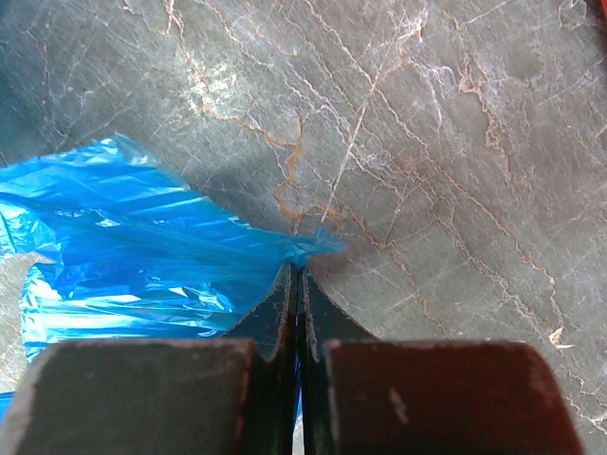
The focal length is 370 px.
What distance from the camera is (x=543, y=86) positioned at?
0.141m

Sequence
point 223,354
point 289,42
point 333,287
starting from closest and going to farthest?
point 223,354 → point 289,42 → point 333,287

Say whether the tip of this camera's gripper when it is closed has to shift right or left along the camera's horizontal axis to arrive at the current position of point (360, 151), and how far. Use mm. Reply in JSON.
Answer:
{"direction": "right", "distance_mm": 25}

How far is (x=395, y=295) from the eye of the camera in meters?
0.158

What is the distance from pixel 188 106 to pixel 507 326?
162 millimetres

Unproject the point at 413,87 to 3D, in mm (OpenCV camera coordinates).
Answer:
(42, -53, 140)

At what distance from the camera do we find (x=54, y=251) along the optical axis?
14.0 cm

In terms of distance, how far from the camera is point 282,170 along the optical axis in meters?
0.145

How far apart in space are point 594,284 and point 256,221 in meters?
0.147

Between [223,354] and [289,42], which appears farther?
[289,42]

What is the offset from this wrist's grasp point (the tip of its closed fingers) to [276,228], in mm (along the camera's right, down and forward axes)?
(-8, -18, 1)

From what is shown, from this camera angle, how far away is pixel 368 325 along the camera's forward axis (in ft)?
0.527

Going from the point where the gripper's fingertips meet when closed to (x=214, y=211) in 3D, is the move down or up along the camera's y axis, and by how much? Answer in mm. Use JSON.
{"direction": "up", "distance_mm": 24}

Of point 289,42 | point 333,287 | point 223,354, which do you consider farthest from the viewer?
point 333,287

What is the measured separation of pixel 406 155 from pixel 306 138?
0.040 m

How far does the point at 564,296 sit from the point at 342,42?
14.1 centimetres

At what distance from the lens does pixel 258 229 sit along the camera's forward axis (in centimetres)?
15.0

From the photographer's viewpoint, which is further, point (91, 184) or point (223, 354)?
point (91, 184)

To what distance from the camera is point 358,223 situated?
15.1cm

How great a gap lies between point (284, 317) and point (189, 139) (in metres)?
0.085

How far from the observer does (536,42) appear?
5.40 inches

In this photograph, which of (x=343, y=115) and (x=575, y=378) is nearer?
(x=343, y=115)

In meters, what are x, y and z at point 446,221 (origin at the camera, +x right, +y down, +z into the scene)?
(0.059, -0.003, 0.151)

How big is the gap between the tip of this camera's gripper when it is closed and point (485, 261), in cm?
7.9

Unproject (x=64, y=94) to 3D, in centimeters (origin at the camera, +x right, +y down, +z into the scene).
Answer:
(-8.9, -5.0, 13.8)

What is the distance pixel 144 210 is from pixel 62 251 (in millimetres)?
34

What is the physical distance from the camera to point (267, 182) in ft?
0.480
